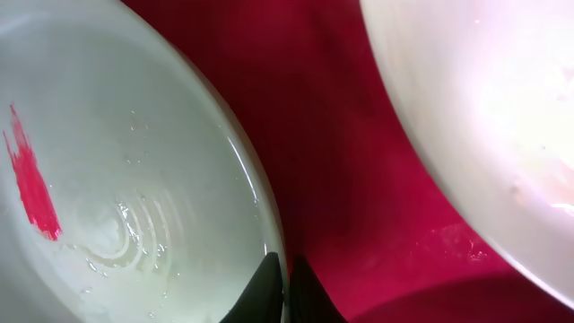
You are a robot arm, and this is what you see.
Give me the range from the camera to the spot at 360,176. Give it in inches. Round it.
About 3in
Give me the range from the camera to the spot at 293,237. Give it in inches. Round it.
About 4in
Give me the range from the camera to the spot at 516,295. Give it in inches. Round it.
About 3in
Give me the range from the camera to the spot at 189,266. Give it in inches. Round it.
About 5in
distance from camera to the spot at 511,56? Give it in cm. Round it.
About 6cm
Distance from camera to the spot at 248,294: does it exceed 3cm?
Yes
